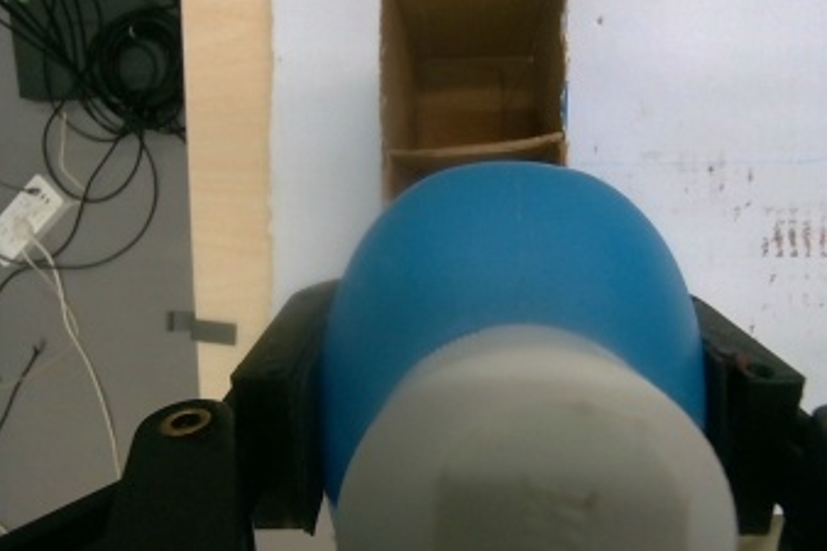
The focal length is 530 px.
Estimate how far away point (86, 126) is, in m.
1.190
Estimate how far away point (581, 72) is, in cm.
43.2
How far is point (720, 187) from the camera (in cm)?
43.2
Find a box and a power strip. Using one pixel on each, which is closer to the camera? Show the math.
Box: at (470, 42), depth: about 40.5 cm
Power strip: at (35, 209), depth: about 122.6 cm
Depths: 40.5 < 122.6
Closer: box
